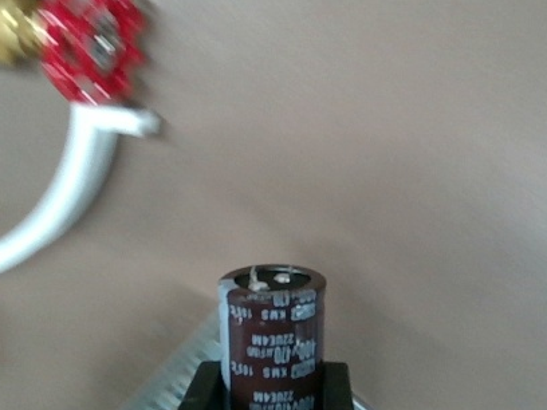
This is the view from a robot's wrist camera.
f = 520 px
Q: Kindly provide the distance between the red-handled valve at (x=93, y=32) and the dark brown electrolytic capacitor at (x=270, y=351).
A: 5.4 in
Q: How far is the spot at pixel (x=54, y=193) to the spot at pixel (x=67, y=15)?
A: 3.0 in
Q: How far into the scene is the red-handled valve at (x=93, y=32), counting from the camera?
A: 7.8 in
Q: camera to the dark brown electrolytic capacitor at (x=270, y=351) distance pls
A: 5.2 in
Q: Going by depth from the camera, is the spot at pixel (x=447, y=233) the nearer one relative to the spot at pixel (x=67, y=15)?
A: No
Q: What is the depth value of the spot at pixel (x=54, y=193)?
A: 8.9 in
